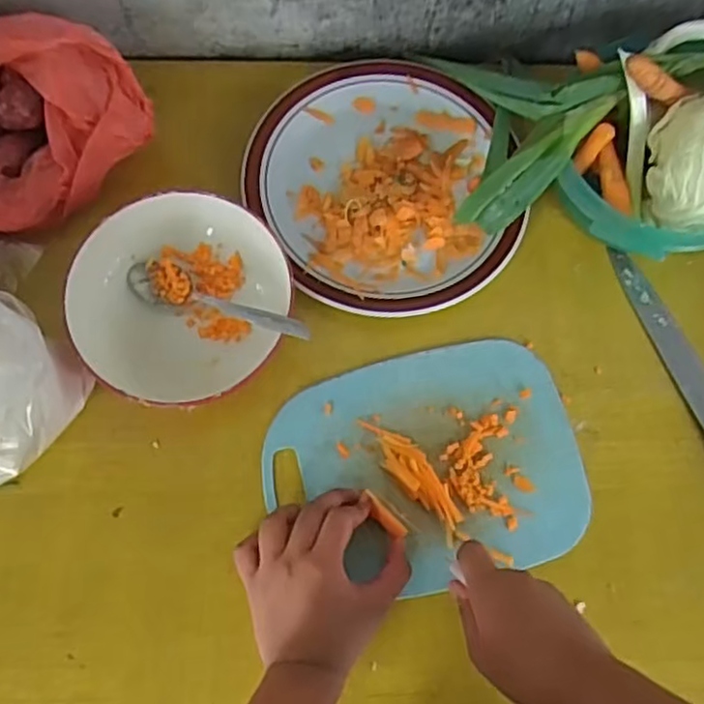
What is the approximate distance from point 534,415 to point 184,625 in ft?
1.047

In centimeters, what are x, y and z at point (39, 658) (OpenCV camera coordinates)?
(-22.9, 22.4, 51.4)

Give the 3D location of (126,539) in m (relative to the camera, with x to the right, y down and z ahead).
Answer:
(-0.175, 0.145, 0.543)

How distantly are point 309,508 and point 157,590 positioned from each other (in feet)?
0.445

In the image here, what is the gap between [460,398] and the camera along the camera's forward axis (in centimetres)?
57.2

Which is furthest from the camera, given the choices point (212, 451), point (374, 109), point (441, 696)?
point (374, 109)

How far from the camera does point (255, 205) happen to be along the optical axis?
59.9 centimetres

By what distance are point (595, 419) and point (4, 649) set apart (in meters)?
0.486

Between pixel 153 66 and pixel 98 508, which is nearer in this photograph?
pixel 98 508

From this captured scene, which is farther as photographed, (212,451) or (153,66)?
(153,66)

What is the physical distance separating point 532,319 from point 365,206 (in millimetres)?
176

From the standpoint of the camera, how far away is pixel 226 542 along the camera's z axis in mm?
554

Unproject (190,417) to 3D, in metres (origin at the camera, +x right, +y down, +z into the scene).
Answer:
(-0.132, 0.053, 0.570)

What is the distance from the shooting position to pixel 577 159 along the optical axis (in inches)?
23.26

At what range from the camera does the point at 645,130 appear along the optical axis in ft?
1.832

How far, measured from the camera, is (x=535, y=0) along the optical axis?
61.2cm

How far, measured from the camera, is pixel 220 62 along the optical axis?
2.218ft

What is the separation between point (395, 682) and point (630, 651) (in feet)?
0.592

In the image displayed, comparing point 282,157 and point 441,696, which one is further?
point 282,157

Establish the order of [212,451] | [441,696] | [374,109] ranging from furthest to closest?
1. [374,109]
2. [212,451]
3. [441,696]

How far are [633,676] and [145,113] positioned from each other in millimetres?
547

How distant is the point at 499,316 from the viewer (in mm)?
618

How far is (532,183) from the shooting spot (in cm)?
55.1
